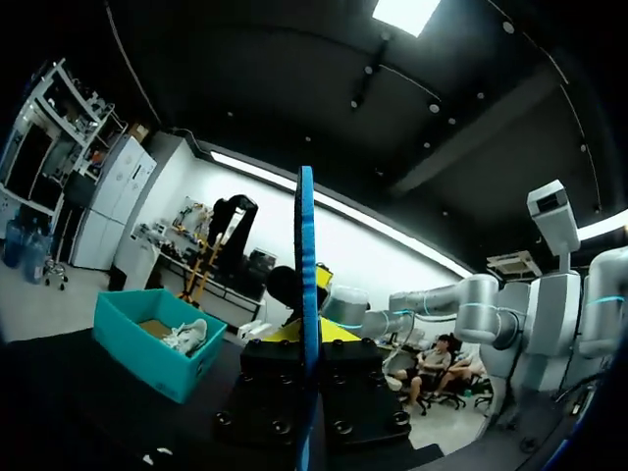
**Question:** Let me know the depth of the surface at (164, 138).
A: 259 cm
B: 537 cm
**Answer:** A

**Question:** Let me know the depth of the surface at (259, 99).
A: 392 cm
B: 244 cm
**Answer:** B

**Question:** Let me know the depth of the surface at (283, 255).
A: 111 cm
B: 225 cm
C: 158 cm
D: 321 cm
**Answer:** D

